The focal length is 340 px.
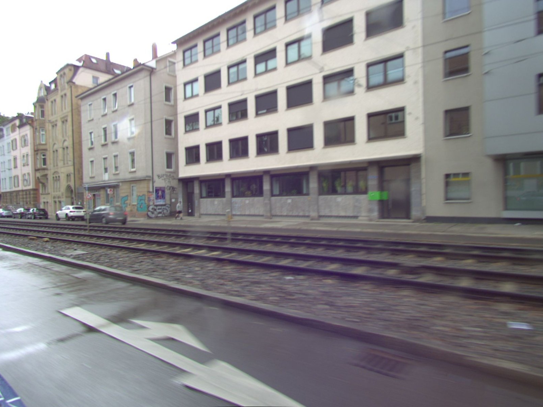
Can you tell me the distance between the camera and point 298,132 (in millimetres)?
24100

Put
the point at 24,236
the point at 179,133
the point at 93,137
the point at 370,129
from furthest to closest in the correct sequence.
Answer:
the point at 93,137
the point at 179,133
the point at 370,129
the point at 24,236

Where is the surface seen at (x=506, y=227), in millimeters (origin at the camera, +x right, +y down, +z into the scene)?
(10321, 1004, 15501)

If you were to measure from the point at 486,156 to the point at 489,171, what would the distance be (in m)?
0.69

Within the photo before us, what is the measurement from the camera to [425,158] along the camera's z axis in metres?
18.9

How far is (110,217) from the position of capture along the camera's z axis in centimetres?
2419

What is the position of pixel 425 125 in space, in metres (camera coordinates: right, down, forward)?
(8.35, -4.14, 18.91)

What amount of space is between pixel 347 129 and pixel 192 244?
62.1ft

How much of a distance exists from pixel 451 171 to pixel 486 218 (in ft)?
9.21

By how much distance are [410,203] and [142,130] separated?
25466mm

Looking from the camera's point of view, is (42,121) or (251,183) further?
(42,121)

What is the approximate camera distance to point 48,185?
1933 inches

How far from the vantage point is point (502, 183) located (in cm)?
1694

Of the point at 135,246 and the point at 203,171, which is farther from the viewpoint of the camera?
the point at 203,171

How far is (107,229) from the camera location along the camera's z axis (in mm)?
18041

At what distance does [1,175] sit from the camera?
65.1 metres

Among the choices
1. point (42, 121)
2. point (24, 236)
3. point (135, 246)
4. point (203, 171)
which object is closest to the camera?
point (135, 246)

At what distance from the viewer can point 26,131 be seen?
5449cm

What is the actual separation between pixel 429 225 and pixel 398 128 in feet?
30.4

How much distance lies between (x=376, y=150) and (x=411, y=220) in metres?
4.46

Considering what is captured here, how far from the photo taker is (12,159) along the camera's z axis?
5947cm

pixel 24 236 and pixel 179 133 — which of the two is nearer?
pixel 24 236

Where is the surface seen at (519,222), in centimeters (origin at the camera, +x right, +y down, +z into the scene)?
(1162, 87, 1653)
